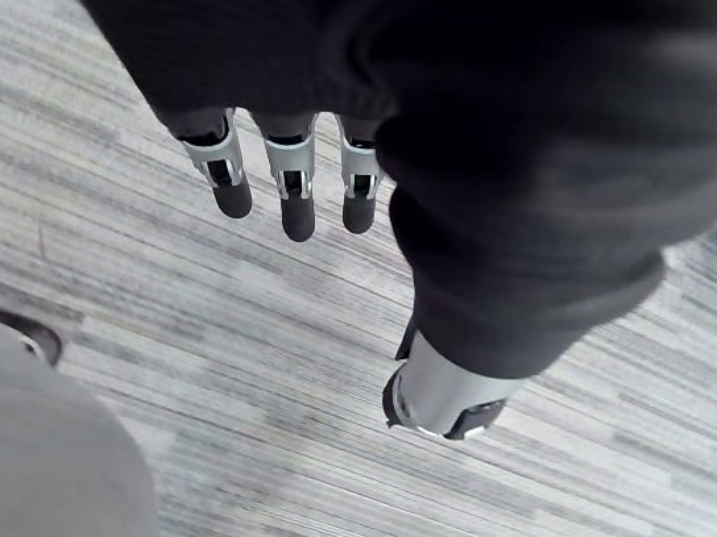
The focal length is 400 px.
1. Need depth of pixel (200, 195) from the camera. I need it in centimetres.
approximately 55.5cm
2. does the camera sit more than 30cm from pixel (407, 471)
yes
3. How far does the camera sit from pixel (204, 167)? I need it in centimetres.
approximately 14.5cm
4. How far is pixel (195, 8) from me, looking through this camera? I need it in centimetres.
approximately 6.4cm
